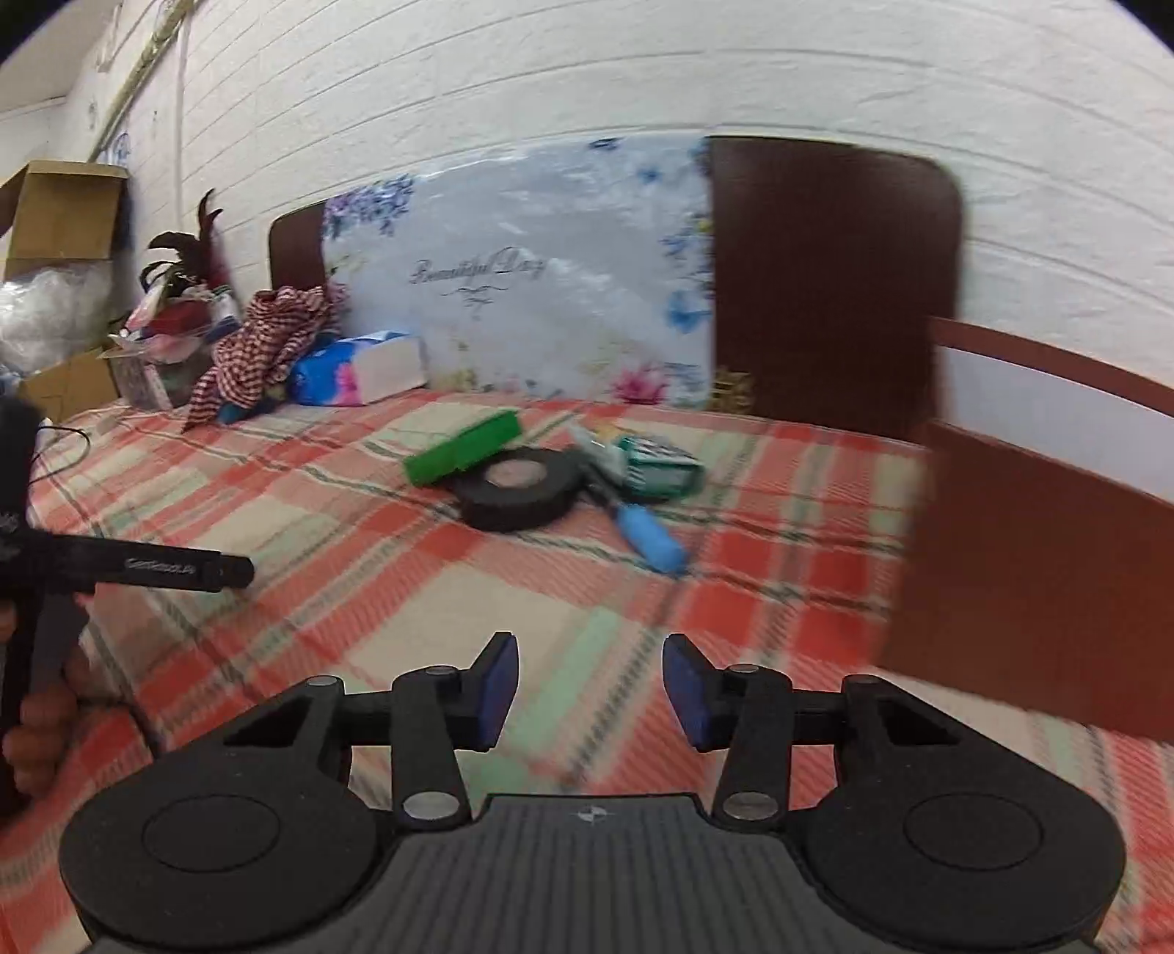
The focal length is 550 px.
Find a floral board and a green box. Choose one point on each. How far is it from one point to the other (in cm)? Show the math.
Floral board: pixel (514, 279), depth ≈ 49.0 cm
Green box: pixel (464, 450), depth ≈ 32.5 cm
Difference in the image plane ≈ 18.9 cm
Depth difference = 49.0 − 32.5 = 16.5 cm
Distance = √(difference in the image plane² + depth difference²) = √(18.9² + 16.5²) = 25.1 cm
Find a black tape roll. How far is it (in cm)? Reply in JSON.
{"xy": [518, 489], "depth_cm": 31.1}
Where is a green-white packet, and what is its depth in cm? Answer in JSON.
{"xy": [655, 464], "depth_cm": 30.6}
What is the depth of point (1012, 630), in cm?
14.6
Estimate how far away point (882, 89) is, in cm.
29.1
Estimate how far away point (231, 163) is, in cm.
60.8
